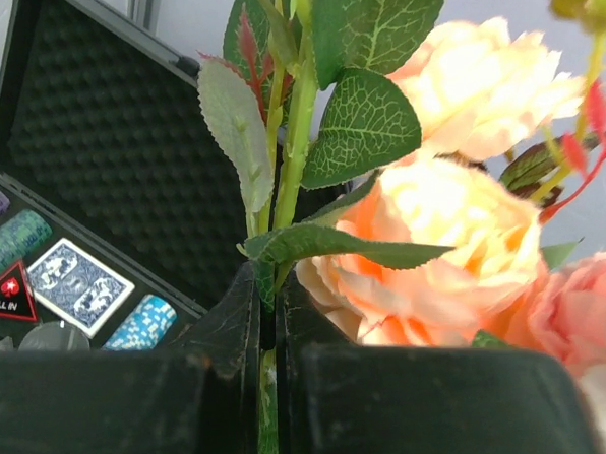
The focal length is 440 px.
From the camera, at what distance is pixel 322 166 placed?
115 millimetres

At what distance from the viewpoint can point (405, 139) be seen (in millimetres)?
107

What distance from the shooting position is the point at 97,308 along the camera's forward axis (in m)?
0.411

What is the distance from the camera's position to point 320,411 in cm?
3.2

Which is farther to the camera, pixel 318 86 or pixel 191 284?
pixel 191 284

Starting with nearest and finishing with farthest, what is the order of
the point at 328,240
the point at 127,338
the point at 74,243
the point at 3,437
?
the point at 3,437
the point at 328,240
the point at 127,338
the point at 74,243

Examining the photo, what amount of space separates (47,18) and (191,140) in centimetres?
16.8

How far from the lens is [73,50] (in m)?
0.387

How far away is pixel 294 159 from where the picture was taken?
11.2cm

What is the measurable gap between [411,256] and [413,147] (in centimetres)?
2.7

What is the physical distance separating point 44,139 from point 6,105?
46 millimetres

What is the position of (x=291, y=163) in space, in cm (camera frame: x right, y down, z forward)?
(-0.3, -1.6, 11.2)

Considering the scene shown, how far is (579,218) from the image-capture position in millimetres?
262

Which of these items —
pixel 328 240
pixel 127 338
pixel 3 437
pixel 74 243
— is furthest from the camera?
pixel 74 243

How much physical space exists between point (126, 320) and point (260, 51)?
14.43 inches

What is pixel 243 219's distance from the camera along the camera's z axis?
419mm

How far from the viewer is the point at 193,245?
445mm

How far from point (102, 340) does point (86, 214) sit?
141mm

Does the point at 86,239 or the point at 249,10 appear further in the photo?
the point at 86,239

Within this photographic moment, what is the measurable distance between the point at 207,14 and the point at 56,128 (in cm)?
20.9

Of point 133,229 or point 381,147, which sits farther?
point 133,229

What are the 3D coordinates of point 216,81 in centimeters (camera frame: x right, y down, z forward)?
(-2.2, -3.7, 10.9)

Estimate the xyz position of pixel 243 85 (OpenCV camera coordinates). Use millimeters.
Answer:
(-15, -35, 106)
